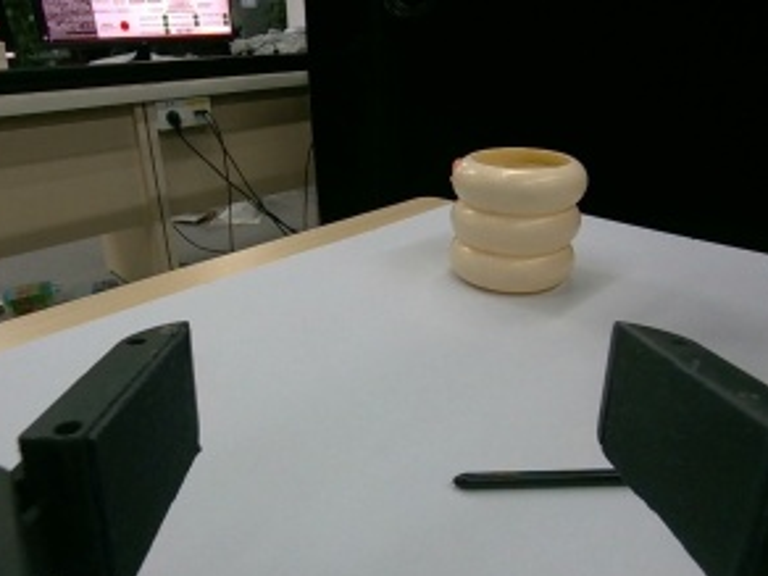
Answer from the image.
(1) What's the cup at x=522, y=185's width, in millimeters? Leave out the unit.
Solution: 96
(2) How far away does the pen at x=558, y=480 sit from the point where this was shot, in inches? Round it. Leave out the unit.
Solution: 11
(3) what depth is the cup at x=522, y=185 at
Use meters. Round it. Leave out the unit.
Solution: 0.41
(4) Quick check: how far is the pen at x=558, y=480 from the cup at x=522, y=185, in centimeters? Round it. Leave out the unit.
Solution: 23
